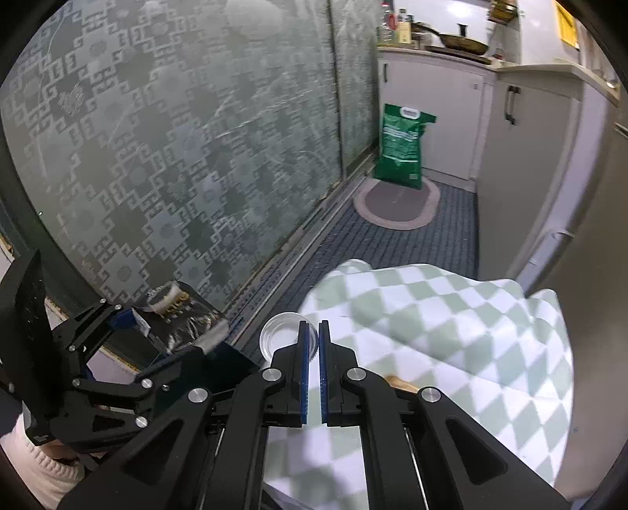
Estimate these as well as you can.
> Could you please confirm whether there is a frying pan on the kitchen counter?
Yes, there is.
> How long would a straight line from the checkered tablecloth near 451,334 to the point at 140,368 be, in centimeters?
50.8 cm
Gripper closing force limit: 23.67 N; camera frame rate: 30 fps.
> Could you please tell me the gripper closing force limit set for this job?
23.67 N
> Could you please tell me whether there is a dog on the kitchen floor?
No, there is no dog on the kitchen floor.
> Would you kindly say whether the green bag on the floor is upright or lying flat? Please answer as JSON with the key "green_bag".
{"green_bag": "upright"}
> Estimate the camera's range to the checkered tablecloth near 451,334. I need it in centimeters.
16.9 cm
